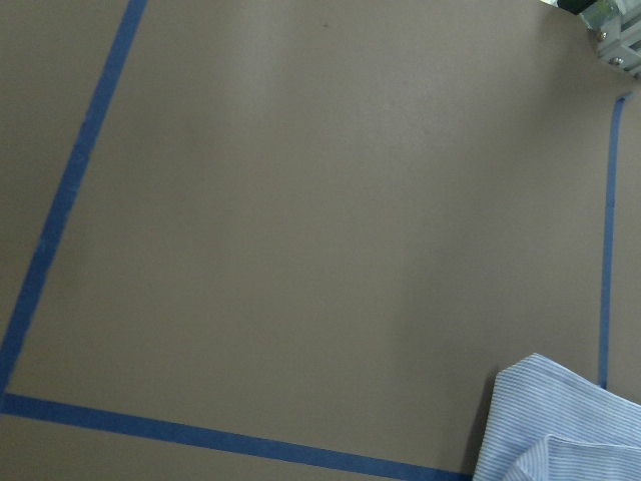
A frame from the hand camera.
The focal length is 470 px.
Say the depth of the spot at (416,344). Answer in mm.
313 millimetres
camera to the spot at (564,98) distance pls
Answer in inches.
15.8 inches
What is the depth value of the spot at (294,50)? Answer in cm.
32.3 centimetres
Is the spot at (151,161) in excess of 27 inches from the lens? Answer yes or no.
No
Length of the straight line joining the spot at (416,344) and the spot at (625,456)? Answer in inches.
7.7 inches
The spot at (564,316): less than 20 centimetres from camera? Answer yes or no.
No
